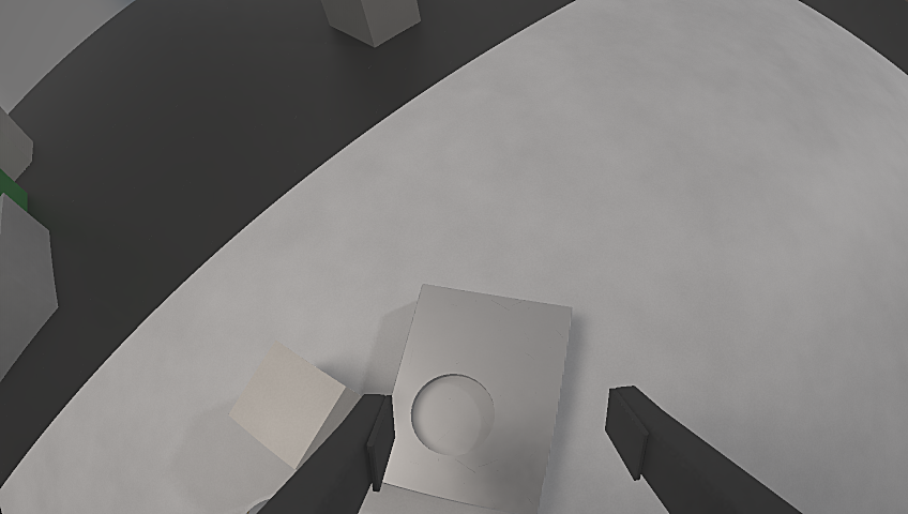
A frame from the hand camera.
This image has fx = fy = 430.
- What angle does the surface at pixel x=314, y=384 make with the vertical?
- 90 degrees
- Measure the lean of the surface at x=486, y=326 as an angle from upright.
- 90 degrees
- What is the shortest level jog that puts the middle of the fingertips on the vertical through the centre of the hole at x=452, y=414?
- 2 cm
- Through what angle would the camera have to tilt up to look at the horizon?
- 60 degrees
